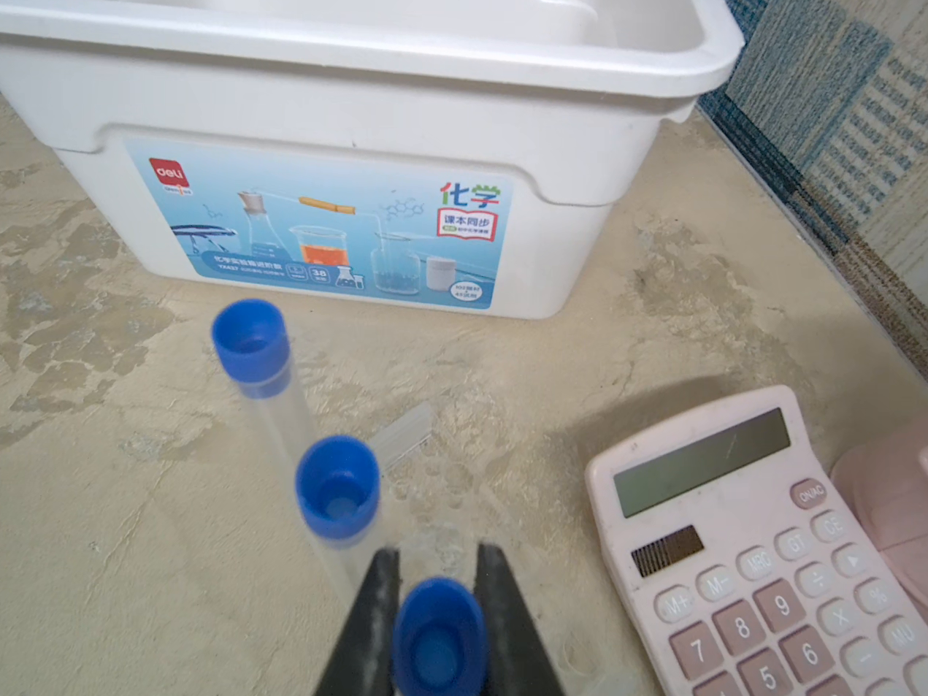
Moving the calculator at (793, 651) so it sits at the test tube at (248, 329): farther from the camera, or closer to the camera?
a. closer
b. farther

a. closer

Left or right: which way does the calculator at (793, 651) travel to reach the test tube at (248, 329) in this shot?
a. right
b. left

b. left

Seen from the camera, does the white bin at (369, 55) have to move closer or farther to get over to the test tube at (248, 329)?
a. closer
b. farther

a. closer

Tell me whether the calculator at (793, 651) needs to go down or up in the image to reach the test tube at (248, 329).
a. up
b. down

a. up

On which side of the gripper does the white bin at (369, 55) appear in the picture, right or left?
a. right
b. left

b. left

To get to the calculator at (793, 651), does the white bin at (369, 55) need to travel up or down in the frame?
a. down
b. up

a. down

